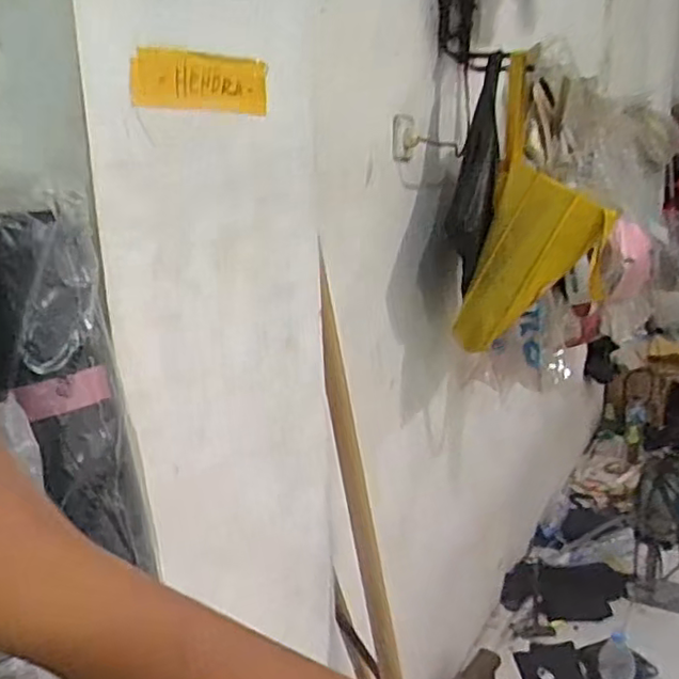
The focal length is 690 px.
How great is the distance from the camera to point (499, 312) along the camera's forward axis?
1.406 metres

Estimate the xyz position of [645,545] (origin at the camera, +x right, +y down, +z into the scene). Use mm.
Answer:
(1013, 681, 2302)

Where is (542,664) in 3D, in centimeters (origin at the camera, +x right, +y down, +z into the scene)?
(61.0, 97.5, 208.3)

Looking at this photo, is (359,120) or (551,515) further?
(551,515)

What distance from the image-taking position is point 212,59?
76.8 cm

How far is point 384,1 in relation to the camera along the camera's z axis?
1.258 meters

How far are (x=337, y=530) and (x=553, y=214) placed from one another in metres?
0.725

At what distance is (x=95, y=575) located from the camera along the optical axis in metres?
0.238

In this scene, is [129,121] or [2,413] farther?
[129,121]

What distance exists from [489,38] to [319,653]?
125.5cm

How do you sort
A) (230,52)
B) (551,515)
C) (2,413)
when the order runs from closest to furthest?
(2,413), (230,52), (551,515)

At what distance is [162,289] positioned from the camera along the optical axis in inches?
29.25

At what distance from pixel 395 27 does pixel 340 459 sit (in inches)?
31.43

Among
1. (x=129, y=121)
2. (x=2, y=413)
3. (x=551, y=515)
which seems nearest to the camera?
(x=2, y=413)

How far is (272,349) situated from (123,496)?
0.336 metres

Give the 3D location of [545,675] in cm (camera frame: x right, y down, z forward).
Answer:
(60.2, 98.3, 203.5)

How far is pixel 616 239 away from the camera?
219.9cm

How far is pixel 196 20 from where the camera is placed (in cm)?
74.9

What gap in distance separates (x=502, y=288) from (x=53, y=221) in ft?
3.223

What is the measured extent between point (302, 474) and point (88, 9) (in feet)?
2.173

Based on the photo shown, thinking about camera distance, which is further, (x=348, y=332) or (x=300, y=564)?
(x=348, y=332)

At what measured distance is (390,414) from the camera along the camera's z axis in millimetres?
1563

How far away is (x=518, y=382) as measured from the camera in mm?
1700
